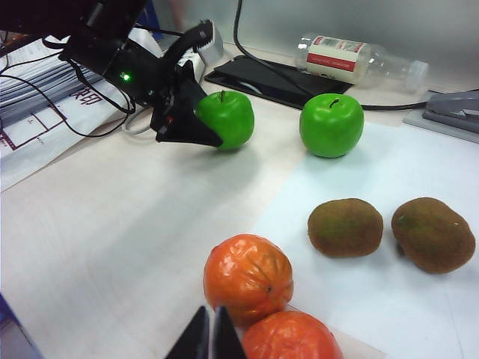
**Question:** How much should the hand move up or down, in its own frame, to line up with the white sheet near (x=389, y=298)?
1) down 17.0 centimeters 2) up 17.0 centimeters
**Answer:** 1

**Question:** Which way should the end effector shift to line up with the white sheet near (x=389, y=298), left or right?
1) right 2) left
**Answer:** 1

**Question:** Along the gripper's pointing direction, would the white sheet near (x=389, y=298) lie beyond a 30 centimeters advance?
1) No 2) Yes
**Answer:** 1

